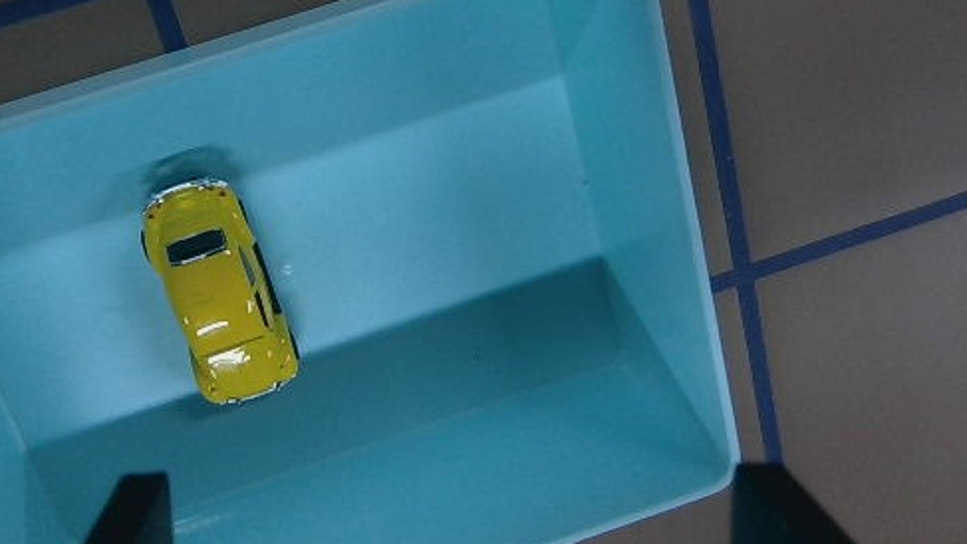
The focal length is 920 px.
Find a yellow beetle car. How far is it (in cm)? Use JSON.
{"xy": [217, 296], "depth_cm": 40.1}
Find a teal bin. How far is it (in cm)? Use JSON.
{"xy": [672, 177], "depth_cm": 35.4}
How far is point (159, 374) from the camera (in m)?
0.446
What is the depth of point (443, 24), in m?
0.420
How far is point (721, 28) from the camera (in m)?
0.444
